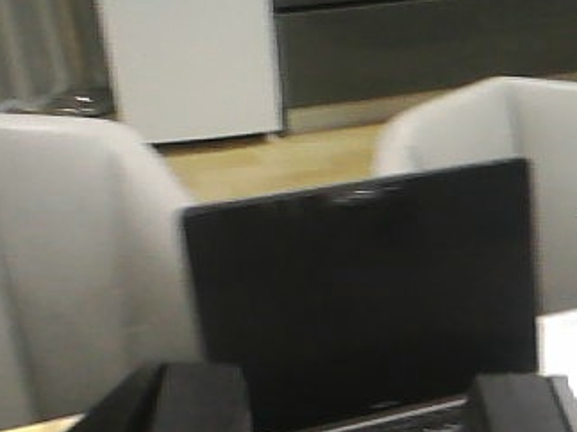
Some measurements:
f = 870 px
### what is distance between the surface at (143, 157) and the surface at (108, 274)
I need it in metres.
0.140

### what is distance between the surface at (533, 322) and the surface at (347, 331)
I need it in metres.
0.173

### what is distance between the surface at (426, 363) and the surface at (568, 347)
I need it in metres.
0.175

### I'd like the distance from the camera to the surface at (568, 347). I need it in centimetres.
83.2

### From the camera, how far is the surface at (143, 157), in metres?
1.042

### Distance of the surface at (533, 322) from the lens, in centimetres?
76.2

